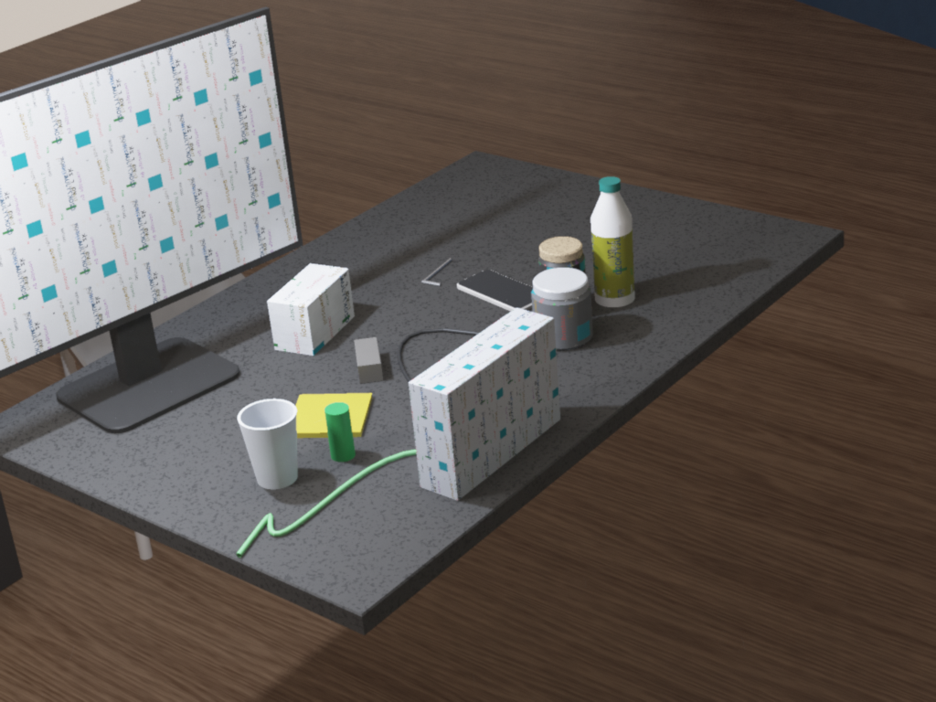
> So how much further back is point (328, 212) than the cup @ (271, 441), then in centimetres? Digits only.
317
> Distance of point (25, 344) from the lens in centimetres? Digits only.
217
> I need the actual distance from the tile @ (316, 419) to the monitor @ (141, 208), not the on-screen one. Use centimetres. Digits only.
37
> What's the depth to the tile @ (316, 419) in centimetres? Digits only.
220
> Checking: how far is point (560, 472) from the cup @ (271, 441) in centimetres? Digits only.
37
